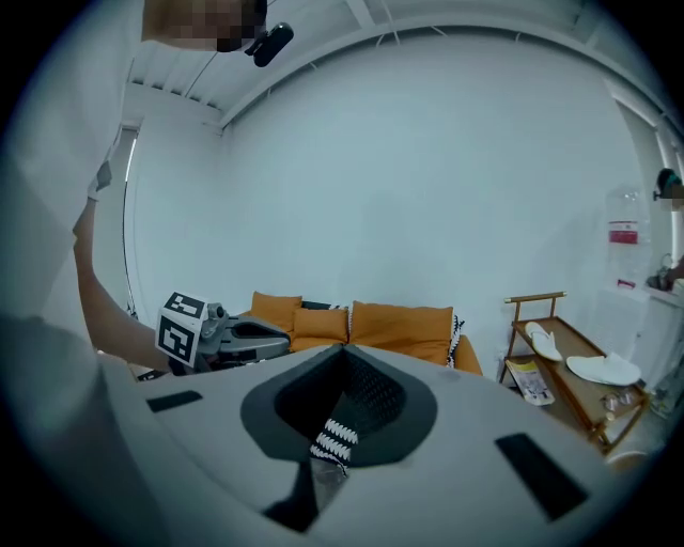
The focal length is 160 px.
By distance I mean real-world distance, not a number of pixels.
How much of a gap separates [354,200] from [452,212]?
22.62 inches

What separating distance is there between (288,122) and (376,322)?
176.7 centimetres

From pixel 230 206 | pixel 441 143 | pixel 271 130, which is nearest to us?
pixel 441 143

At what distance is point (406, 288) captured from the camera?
0.899m

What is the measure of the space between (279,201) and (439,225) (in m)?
1.180

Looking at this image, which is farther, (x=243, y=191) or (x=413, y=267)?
(x=243, y=191)

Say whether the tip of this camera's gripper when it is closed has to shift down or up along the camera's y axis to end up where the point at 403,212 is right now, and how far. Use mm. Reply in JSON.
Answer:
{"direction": "up", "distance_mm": 364}

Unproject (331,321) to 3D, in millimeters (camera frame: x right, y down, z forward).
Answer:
(-80, 334, 968)

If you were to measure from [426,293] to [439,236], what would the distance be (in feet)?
1.056

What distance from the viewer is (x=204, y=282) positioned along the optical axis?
1.475 meters

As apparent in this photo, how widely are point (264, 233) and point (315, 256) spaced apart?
0.590 m

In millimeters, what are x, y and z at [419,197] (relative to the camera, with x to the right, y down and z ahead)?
(412, -387, 806)

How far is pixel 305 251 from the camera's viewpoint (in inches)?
45.62

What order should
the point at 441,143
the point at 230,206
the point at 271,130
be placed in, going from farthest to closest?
1. the point at 230,206
2. the point at 271,130
3. the point at 441,143

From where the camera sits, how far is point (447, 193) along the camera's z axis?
2.420 feet

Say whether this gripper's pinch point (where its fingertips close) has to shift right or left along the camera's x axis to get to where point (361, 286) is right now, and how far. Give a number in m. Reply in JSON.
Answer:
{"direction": "right", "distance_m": 0.115}

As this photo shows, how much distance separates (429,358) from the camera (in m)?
0.644

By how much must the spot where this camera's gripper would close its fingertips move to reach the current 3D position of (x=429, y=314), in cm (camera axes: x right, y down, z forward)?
(42.4, 18.3, 62.4)

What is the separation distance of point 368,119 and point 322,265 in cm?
106.3

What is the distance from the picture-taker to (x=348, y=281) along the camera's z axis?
1042mm

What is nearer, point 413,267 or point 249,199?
point 413,267

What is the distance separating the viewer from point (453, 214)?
2.424ft

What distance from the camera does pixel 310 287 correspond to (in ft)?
3.847

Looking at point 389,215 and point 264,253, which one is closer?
point 389,215

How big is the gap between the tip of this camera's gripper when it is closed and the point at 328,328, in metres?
0.914

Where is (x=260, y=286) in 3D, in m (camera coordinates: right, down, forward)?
(-0.802, 0.188, 1.427)

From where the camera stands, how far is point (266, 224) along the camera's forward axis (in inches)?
51.53
